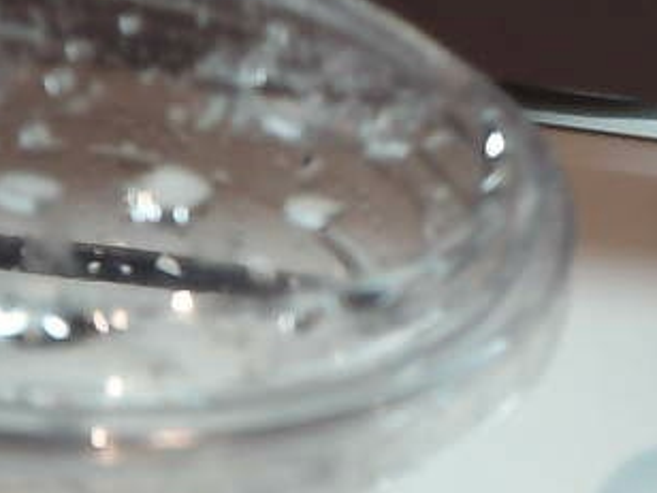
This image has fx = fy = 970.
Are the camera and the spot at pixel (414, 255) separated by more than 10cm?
yes

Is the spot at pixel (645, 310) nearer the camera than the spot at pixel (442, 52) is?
yes

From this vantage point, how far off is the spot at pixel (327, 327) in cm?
28.7cm

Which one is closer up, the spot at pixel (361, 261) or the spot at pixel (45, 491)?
the spot at pixel (45, 491)

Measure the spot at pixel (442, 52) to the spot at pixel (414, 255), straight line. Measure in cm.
11.8cm

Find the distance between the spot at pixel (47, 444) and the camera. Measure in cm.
21.9cm

